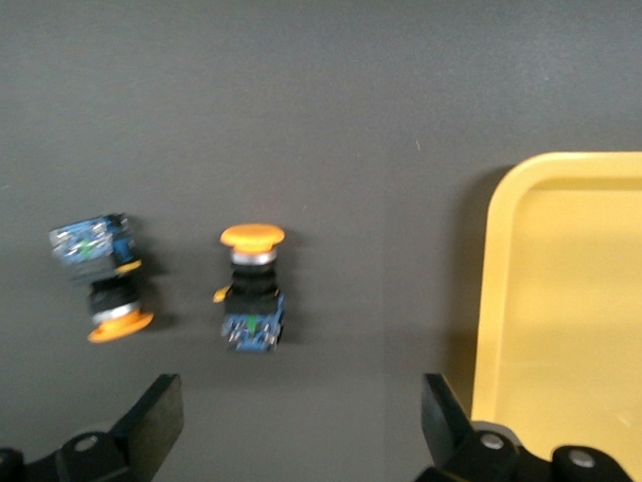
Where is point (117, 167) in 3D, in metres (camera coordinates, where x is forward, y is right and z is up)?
(0.270, -0.135, 0.048)

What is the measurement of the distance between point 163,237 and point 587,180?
0.877 ft

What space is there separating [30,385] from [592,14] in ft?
1.49

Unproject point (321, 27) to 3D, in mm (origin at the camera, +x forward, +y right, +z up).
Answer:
(249, 0, 130)

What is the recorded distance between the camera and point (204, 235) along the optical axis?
0.28 metres

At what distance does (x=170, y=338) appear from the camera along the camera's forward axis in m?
0.29

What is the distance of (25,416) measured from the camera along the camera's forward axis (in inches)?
12.10

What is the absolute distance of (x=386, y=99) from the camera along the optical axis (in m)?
0.26

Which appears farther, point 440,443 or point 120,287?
point 120,287

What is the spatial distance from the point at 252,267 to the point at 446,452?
0.538ft

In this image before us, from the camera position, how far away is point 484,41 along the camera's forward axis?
0.25 m

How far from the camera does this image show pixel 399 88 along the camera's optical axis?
0.831 ft

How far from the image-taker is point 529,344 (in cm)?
27.8

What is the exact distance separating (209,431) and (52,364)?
0.13m

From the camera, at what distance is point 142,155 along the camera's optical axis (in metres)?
0.27

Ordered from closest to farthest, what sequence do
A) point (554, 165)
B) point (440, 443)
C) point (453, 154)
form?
point (440, 443) → point (554, 165) → point (453, 154)

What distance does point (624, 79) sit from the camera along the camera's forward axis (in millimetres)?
247

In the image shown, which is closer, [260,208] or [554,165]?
[554,165]

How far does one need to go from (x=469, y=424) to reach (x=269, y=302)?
0.16 meters

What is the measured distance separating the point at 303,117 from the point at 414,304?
0.472 ft

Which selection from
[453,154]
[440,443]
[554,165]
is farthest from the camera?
[453,154]

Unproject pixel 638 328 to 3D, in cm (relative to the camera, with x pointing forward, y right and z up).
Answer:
(27.4, 21.4, -5.9)
